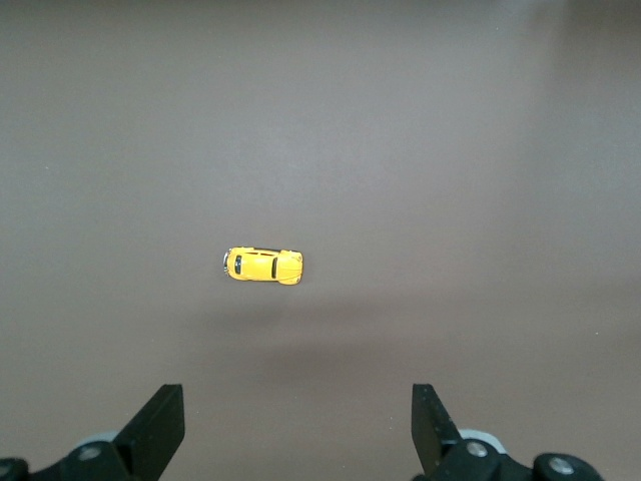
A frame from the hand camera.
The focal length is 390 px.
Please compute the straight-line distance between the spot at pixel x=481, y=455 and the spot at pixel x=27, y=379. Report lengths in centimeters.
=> 67.0 centimeters
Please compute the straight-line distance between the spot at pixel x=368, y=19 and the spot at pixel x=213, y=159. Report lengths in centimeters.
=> 29.3 centimeters
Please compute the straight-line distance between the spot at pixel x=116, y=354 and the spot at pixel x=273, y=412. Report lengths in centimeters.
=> 24.5 centimeters
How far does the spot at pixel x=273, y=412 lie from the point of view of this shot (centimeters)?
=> 57.9 centimeters
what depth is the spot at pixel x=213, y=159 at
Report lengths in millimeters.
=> 547 millimeters
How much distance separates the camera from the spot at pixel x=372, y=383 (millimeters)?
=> 583 millimeters
